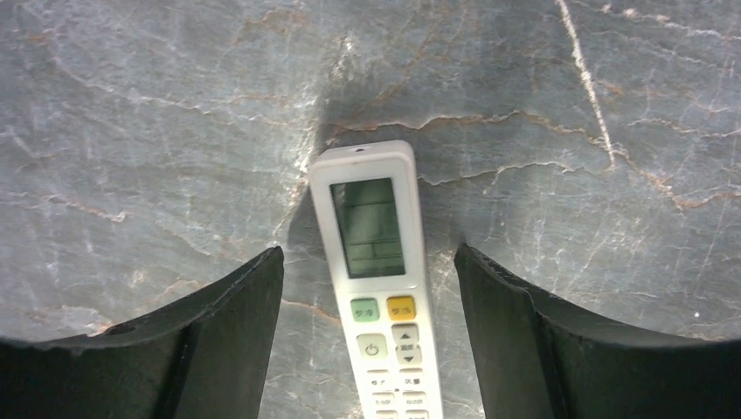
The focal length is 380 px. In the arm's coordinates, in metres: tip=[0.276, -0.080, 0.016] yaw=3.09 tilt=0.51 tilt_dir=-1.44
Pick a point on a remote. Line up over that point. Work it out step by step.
Remote: pixel (361, 175)
Spot straight below the gripper: (370, 259)
Offset right in the picture ≈ -0.002 m
Offset up in the picture ≈ 0.038 m
Picture right, in the arm's axes = (cos(yaw), sin(yaw)) = (cos(3.09), sin(3.09)) = (-0.999, 0.052)
Picture up, in the arm's axes = (-sin(yaw), cos(yaw)) = (-0.052, -0.999)
Move = offset right × picture right + offset up × picture up = -0.002 × (-0.999, 0.052) + 0.038 × (-0.052, -0.999) = (0.000, -0.038) m
Goal = tip + move = (0.276, -0.080) + (0.000, -0.038) = (0.276, -0.118) m
Length of the move = √(0.000² + (-0.038)²) = 0.038 m
Already lined up (within 0.02 m)? 0.038 ≥ 0.02, so no
